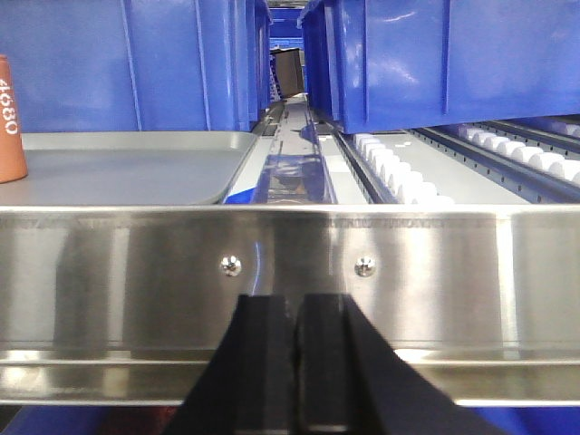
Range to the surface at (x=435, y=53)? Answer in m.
0.580 metres
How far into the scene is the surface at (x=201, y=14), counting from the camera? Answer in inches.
16.5 inches
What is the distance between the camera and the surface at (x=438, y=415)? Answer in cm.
7.3 centimetres
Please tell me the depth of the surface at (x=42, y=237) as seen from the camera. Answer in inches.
7.5 inches
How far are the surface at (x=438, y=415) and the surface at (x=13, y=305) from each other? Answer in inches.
7.6 inches
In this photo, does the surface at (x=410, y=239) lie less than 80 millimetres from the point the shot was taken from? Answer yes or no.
no
